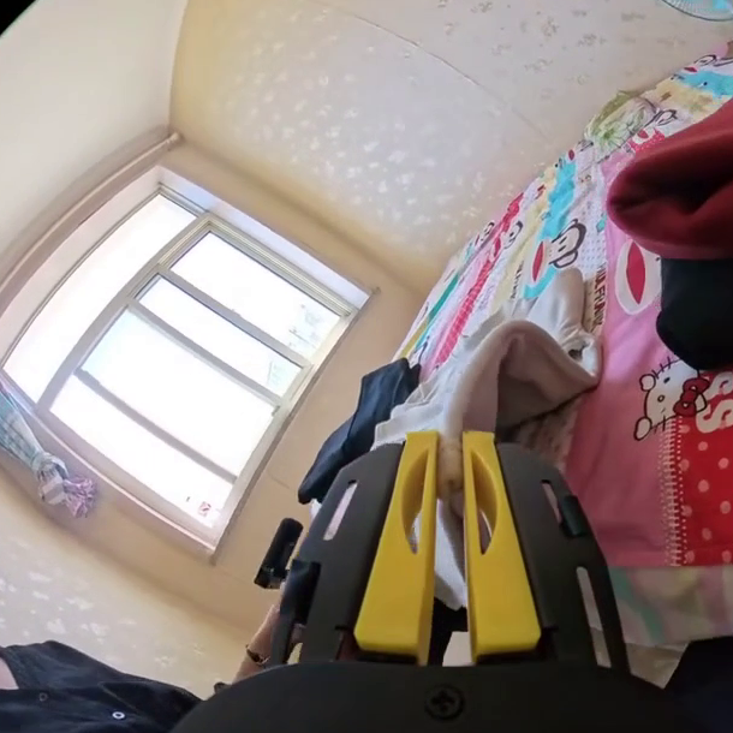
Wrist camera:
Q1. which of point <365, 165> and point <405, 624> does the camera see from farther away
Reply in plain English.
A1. That would be point <365, 165>.

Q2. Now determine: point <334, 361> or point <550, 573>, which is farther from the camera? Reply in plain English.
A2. Point <334, 361> is farther.

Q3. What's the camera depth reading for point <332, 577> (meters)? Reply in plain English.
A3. It's roughly 0.06 m from the lens.

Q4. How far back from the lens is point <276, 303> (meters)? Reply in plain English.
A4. Point <276, 303> sits about 2.30 m away.

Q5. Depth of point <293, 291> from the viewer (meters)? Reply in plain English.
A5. 2.37 m, roughly.

